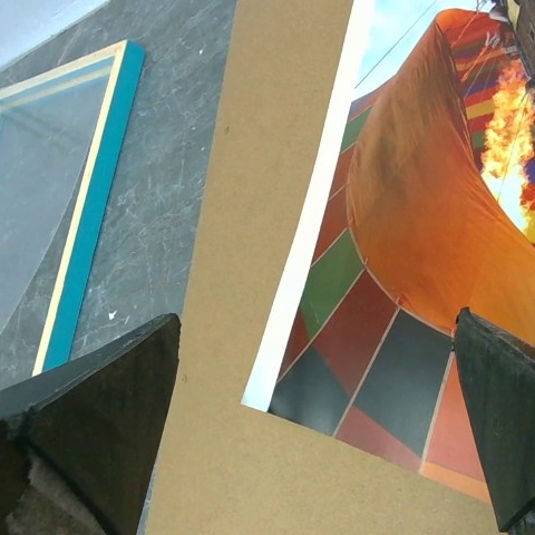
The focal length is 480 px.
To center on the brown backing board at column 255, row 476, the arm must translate left.
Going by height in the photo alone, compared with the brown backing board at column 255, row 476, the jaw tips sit higher.
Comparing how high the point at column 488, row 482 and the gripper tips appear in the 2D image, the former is lower.
